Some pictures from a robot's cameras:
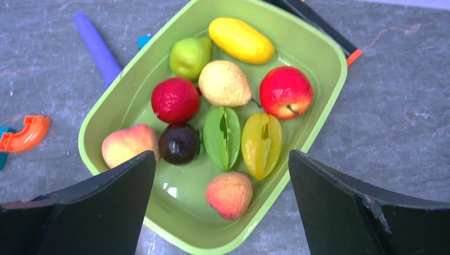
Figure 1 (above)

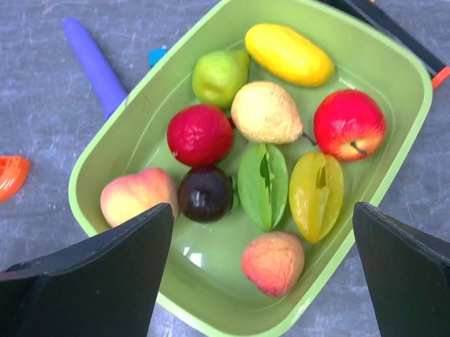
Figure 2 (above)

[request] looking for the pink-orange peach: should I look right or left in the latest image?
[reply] Left
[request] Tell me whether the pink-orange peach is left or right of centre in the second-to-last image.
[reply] Left
